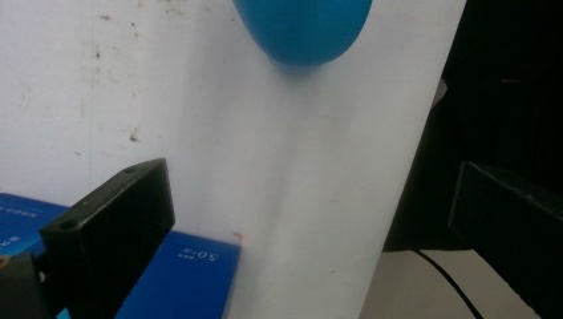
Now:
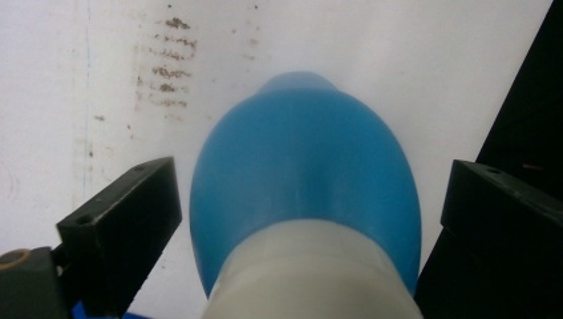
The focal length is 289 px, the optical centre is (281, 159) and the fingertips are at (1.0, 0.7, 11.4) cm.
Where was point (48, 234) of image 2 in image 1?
[58, 143]
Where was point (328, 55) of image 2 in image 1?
out of view
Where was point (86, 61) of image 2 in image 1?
out of view
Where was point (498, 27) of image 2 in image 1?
out of view
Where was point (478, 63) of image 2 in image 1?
out of view
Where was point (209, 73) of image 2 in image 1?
out of view
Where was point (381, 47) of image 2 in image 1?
out of view
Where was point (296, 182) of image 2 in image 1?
out of view
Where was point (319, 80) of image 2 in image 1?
out of view
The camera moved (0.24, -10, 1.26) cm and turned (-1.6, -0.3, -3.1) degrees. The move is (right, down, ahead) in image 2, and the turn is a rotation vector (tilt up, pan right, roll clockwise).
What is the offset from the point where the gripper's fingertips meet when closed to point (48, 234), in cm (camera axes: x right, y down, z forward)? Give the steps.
Match in image 1: (58, 143)
Lens distortion: small
Corrected for the turn = (58, 143) rotated by (1.6, 0.3, 3.1) degrees = (61, 123)
Parallax in y = 123 - 234 = -111 px
Pixels from centre = 123 - 159 = -36 px
Depth = (focal length * move down - pixels from centre * move ahead) / parallax = (289 * (-10) - (-36) * 1.26) / (-111) = (-2890 - (-45.36)) / (-111) = -2844.64 / (-111) = 25.6 cm
Right of the camera ~ -20.9 cm
Down from the camera ~ 6.7 cm
From the fingertips = (right, down, depth) - fingertips = (-20.9, 6.7, 25.6) - (1.0, 0.7, 11.4) = (-21.9, 6.0, 14.2) cm
Would the fingertips close on that exact spot? no
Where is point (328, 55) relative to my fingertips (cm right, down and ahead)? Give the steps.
Match in image 1: out of view, so can't triangulate
Estimated depth ~ 20.1 cm
Right of the camera = (x - centre x) * depth / focal length = (328 - 281) * 20.1 / 289 = 3.3 cm
Down from the camera = (y - centre y) * depth / focal length = (55 - 159) * 20.1 / 289 = -7.2 cm
From the fingertips = (right, down, depth) - fingertips = (3.3, -7.2, 20.1) - (1.0, 0.7, 11.4) = (2.3, -7.9, 8.7) cm
Would the fingertips close on that exact spot? no
